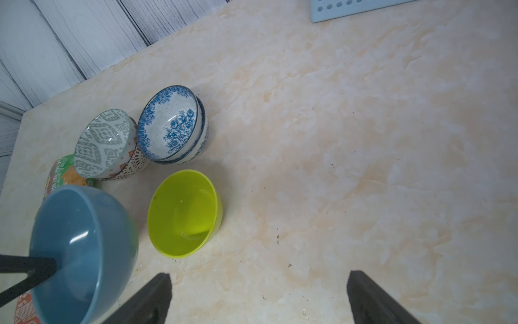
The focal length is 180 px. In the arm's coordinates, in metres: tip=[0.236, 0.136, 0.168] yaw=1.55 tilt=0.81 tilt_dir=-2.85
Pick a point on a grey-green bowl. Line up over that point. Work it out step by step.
Grey-green bowl: pixel (104, 143)
Where the gripper would land: (293, 246)
Gap right in the image ≈ -0.324 m
Gap up in the image ≈ 0.154 m
Image right, in the arm's axes = (cos(yaw), sin(yaw)) = (cos(1.55), sin(1.55)) = (0.021, 1.000)
Image up, in the arm's axes = (-sin(yaw), cos(yaw)) = (-1.000, 0.021)
Move = gap right * image right + gap up * image up = -0.324 * (0.021, 1.000) + 0.154 * (-1.000, 0.021) = (-0.161, -0.321) m
Goal = tip + move = (0.236, 0.136) + (-0.161, -0.321) = (0.075, -0.185) m
Distance to move = sqrt((-0.161)^2 + (-0.321)^2) = 0.359 m
Lined up to begin with (within 0.02 m)? 0.359 >= 0.02, so no
